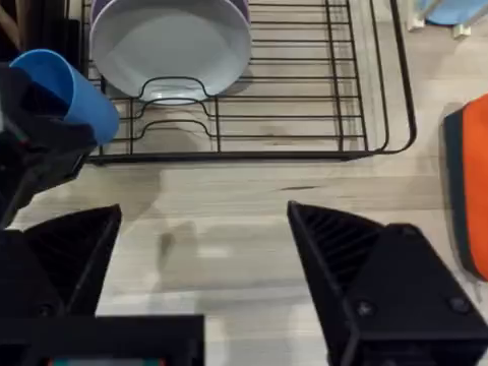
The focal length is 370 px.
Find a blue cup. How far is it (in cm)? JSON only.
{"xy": [44, 64], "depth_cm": 32.8}
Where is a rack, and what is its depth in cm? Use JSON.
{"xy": [317, 105], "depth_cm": 49.6}
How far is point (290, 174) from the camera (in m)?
0.477
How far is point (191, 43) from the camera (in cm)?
41.7
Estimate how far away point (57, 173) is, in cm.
23.9
